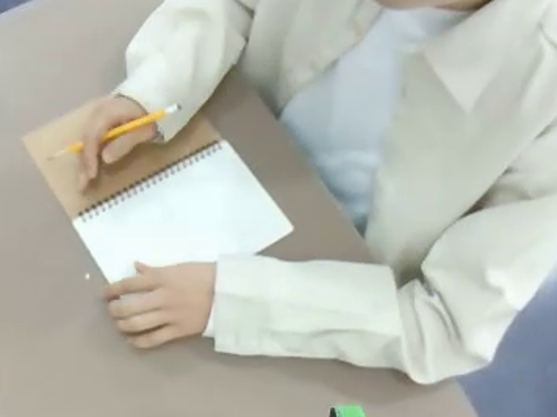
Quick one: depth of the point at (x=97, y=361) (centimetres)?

53.9

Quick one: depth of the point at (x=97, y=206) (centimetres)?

61.7

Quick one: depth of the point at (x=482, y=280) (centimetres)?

51.9

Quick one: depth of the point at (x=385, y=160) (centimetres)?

62.5

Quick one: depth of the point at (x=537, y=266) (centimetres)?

51.3

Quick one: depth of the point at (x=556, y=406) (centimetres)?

154.4

